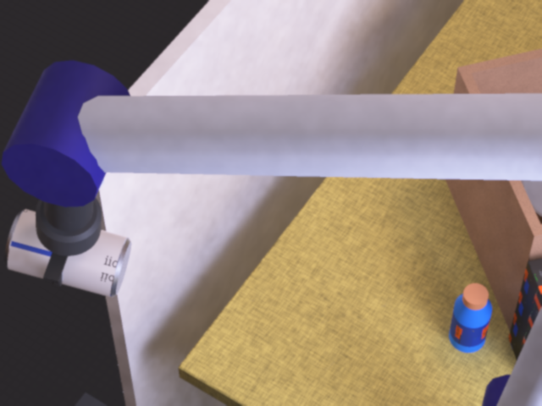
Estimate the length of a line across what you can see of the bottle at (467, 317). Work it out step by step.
Real size ≈ 4.5 cm
Edge pixels: (452, 314), (488, 321)
Size in pixels = √((488 − 452)² + (321 − 314)²) = 37 px
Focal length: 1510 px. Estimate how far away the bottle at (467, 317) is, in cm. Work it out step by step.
Depth = focal length × real size / size in pixels = 1510 × 4.5 / 37 = 183.6 cm
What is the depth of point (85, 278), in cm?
157.2
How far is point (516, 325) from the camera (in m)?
1.845
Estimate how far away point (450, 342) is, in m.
1.889
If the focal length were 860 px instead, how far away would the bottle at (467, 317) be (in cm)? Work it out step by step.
Depth = focal length × real size / size in pixels = 860 × 4.5 / 37 = 104.6 cm
